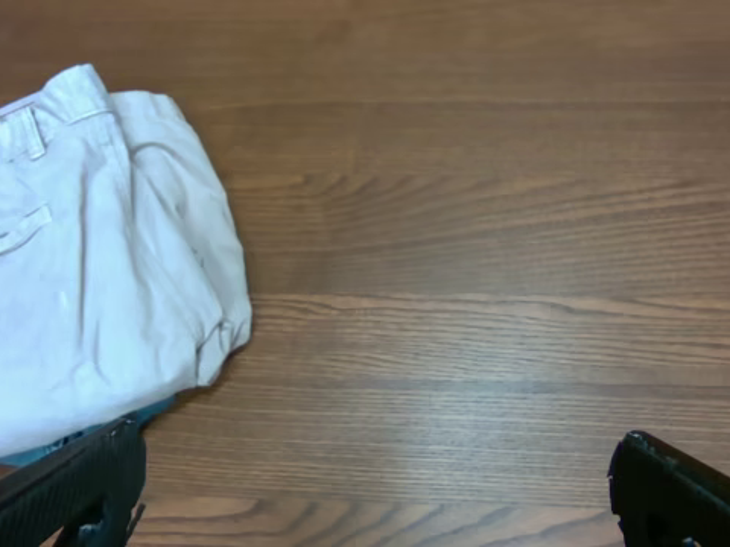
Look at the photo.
which of the point at x=666, y=397 and the point at x=479, y=189 does the camera see from farther away The point at x=479, y=189 is more distant.
How much distance separates the camera from the point at x=227, y=300? The camera is 38.6 centimetres from the point at x=227, y=300.
Is it more than 30 centimetres from the camera to the point at x=402, y=265? True or false? True.
Can you estimate how far the point at x=479, y=189 is from the point at x=342, y=371? About 21.0 centimetres, straight-line.
How far does the camera sit from the point at x=342, y=371? It's roughly 39.7 centimetres from the lens.
Of the point at x=409, y=49 and the point at x=577, y=204, which lies nearer to the camera? The point at x=577, y=204 is nearer.
How far are the point at x=227, y=300 and the point at x=402, y=265 from each other? ~14.9 centimetres
